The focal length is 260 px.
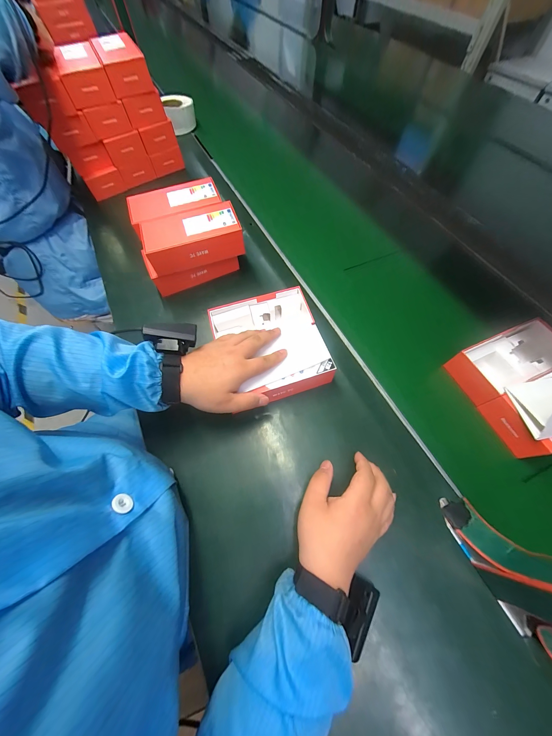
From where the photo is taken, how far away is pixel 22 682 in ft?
0.42

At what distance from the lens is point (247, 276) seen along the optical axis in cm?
60.3

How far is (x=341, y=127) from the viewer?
3.819 feet

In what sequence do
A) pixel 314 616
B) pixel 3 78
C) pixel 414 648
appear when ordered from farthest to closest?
pixel 3 78
pixel 414 648
pixel 314 616

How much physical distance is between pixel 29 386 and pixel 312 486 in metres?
0.35

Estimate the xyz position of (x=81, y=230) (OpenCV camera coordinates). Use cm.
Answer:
(-53.8, -38.2, 70.8)

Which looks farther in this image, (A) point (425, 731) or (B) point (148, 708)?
(A) point (425, 731)

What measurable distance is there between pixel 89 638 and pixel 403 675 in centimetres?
34.6

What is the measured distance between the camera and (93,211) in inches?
29.49

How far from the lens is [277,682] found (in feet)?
0.77

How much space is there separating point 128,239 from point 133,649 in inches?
36.94

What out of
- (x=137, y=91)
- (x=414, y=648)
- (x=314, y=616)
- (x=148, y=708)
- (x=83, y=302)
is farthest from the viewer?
(x=83, y=302)

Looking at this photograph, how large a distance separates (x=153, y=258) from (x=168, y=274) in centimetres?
4.1

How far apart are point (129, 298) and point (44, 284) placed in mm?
401

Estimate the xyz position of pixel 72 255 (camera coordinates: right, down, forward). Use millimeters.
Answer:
(-575, -317, 722)

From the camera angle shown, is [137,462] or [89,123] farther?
[89,123]

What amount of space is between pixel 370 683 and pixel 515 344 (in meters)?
0.54

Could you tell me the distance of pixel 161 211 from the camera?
511 millimetres

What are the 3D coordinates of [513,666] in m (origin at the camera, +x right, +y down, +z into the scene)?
(0.273, 0.344, 0.294)

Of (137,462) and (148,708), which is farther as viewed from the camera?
(137,462)

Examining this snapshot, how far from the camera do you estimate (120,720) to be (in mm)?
153

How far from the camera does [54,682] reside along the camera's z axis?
0.477 ft

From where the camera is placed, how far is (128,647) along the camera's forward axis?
17.5 cm
